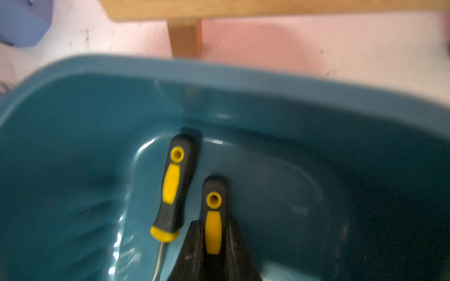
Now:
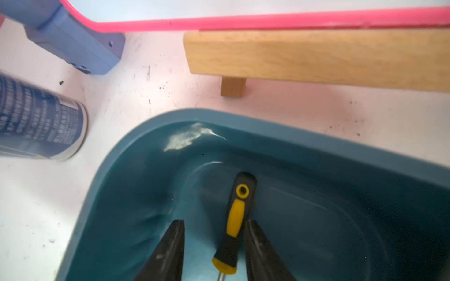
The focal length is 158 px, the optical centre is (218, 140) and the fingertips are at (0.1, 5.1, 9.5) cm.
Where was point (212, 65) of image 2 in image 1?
[135, 5]
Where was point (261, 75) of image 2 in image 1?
[197, 12]
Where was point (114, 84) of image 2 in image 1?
[48, 57]
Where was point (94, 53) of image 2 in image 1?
[10, 16]
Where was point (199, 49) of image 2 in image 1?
out of view
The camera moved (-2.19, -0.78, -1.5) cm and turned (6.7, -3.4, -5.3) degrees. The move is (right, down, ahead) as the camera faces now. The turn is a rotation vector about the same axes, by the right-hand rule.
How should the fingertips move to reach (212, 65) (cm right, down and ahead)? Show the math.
Same point in image 1: (135, 5)
Lens distortion: small
Corrected for the turn = (135, 5) rotated by (-6.7, 3.4, 5.3) degrees = (164, 31)
Shift in x = 164 - 212 = -48 px
Pixels from centre = 164 - 218 = -54 px
Depth = (focal length * move right - pixels from centre * move ahead) / shift = (158 * (-2.19) - (-54) * (-1.5)) / (-48) = (-346.02 - 81) / (-48) = -427.02 / (-48) = 8.9 cm
Right of the camera ~ -0.4 cm
Down from the camera ~ -4.0 cm
Offset = (right, down, depth) - fingertips = (-0.4, -4.0, 8.9) - (0.1, 5.1, 9.5) = (-0.5, -9.1, -0.6) cm
Between the fingers? no
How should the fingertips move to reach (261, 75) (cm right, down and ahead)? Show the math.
Same point in image 1: (197, 12)
Lens distortion: small
Corrected for the turn = (197, 12) rotated by (-6.7, 3.4, 5.3) degrees = (218, 40)
Shift in x = 218 - 261 = -43 px
Pixels from centre = 218 - 218 = 0 px
Depth = (focal length * move right - pixels from centre * move ahead) / shift = (158 * (-2.19) - 0 * (-1.5)) / (-43) = (-346.02 - 0) / (-43) = -346.02 / (-43) = 8.0 cm
Right of the camera ~ 2.2 cm
Down from the camera ~ -3.1 cm
Offset = (right, down, depth) - fingertips = (2.2, -3.1, 8.0) - (0.1, 5.1, 9.5) = (2.1, -8.2, -1.5) cm
Between the fingers? no
